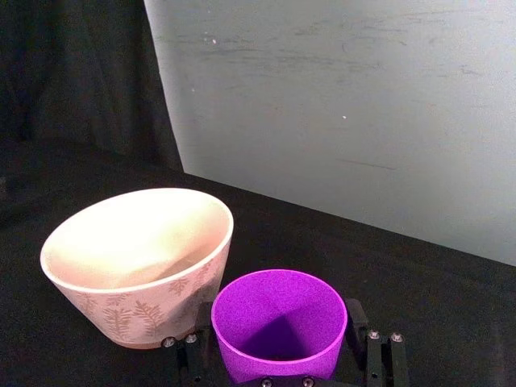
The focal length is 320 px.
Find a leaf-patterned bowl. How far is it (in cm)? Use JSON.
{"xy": [136, 310], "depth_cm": 18.8}
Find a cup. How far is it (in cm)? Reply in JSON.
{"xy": [277, 322], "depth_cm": 16.4}
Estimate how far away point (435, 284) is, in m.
0.283
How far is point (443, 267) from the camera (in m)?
0.300
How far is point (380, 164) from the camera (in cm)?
62.5
